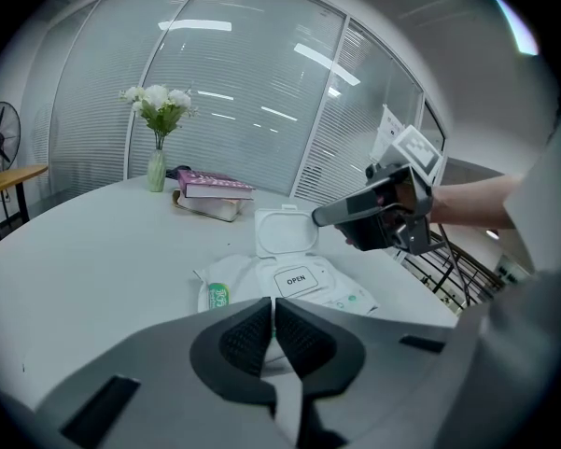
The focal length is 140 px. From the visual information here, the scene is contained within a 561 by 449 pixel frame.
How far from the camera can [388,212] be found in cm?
16.5

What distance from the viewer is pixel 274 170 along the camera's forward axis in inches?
33.29

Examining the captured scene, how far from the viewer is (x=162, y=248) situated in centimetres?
16.5

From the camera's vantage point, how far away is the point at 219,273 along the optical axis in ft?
0.410

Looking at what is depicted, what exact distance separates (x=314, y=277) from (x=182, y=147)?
0.920 metres

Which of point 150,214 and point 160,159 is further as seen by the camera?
point 160,159

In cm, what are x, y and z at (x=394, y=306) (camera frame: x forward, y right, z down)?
(20.0, 21.5, 15.1)

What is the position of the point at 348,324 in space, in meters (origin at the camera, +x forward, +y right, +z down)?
(0.057, 0.034, 0.049)

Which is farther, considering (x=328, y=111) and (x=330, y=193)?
(x=330, y=193)

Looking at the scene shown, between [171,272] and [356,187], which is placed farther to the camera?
[356,187]

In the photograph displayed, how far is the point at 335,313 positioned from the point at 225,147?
0.880 m

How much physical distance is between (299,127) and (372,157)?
0.676m

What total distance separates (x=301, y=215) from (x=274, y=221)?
3.6 cm

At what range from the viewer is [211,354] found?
0.120 feet

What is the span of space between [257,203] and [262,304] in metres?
0.485

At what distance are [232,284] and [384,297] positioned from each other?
27.9 centimetres

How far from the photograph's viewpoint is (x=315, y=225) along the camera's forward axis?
0.589ft

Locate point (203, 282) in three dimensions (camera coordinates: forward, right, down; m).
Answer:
(0.116, -0.072, 0.054)

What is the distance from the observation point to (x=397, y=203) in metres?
0.145

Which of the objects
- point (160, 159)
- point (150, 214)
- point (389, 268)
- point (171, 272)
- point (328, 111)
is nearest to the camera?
point (171, 272)

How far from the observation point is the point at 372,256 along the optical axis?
40.4 centimetres

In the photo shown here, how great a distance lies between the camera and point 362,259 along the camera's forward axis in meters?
0.352

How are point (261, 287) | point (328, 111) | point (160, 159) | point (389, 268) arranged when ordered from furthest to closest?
point (328, 111), point (389, 268), point (160, 159), point (261, 287)
